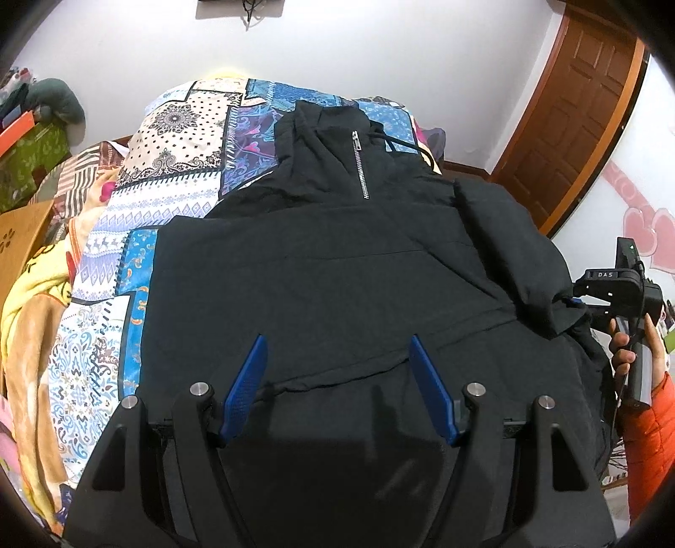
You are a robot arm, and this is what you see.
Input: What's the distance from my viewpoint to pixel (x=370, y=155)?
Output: 30.7cm
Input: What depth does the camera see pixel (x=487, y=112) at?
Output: 143.3cm
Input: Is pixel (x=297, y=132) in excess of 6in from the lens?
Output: Yes
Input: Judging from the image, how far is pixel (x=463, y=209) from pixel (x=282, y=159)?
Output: 23.5cm
